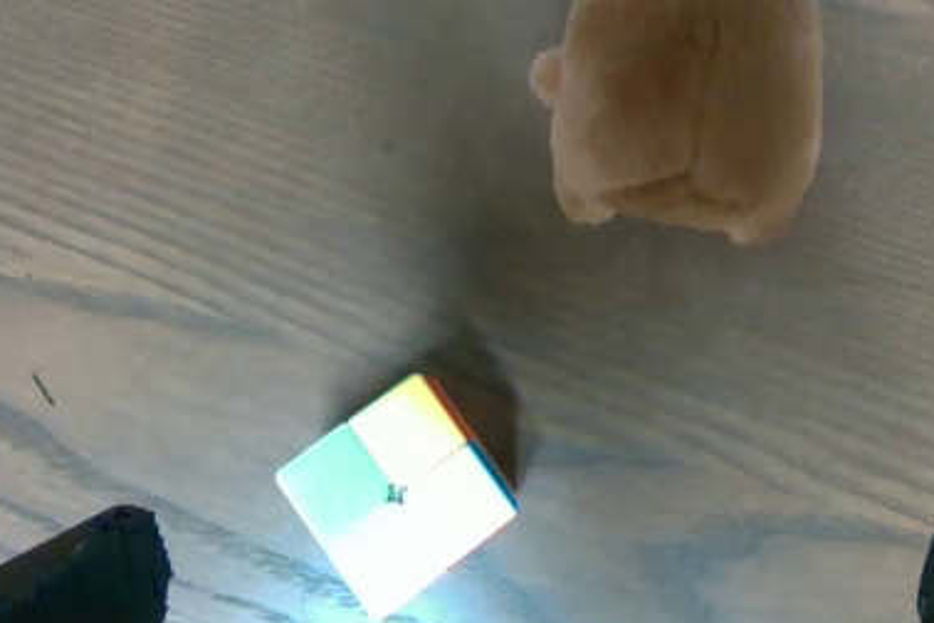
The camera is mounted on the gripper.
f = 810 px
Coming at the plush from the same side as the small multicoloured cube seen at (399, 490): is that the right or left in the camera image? left
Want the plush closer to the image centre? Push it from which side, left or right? right
